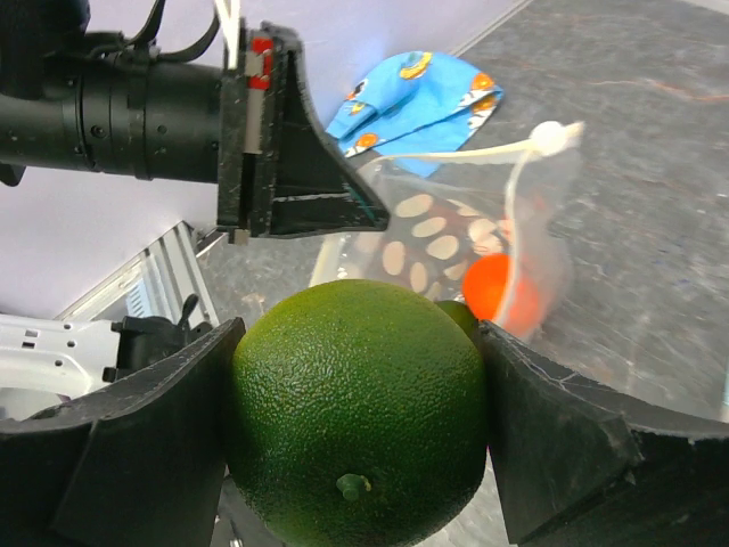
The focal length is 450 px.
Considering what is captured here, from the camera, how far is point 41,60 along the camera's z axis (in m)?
0.171

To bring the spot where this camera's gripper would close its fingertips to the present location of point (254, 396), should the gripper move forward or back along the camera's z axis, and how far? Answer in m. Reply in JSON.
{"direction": "back", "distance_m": 0.045}

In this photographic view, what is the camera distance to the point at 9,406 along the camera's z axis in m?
0.563

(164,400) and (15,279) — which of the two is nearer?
(164,400)

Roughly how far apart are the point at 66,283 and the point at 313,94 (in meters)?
0.481

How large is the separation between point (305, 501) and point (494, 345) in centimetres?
6.2

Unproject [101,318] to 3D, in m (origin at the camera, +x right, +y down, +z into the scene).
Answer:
(-0.399, 0.066, 0.671)

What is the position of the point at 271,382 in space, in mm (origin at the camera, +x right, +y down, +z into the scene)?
(-22, 25, 103)

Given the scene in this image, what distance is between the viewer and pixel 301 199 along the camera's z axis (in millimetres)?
243

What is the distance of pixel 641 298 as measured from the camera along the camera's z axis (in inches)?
15.60

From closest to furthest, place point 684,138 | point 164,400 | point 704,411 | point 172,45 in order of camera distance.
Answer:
point 164,400
point 704,411
point 684,138
point 172,45

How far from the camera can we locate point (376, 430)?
0.321 ft

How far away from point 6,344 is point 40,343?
0.022 metres

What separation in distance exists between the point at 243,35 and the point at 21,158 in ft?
0.366

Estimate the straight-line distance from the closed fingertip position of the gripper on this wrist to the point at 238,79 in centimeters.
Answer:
11.4

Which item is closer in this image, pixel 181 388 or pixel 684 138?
pixel 181 388

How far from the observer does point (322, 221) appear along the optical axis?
256 millimetres

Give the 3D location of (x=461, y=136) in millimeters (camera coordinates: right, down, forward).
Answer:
(125, -177, 567)

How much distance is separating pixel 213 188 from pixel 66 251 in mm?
230

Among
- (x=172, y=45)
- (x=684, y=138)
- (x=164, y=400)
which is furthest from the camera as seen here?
(x=172, y=45)

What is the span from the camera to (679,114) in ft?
1.533

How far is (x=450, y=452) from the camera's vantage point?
10.1cm

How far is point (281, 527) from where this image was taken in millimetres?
104

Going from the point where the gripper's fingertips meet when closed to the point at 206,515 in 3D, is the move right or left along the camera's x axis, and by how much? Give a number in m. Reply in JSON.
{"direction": "left", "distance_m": 0.036}

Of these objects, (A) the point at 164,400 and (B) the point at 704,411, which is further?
(B) the point at 704,411

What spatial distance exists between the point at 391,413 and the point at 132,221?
0.683 metres

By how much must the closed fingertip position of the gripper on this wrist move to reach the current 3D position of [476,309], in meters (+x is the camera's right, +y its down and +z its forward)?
(0.101, 0.014, 0.244)
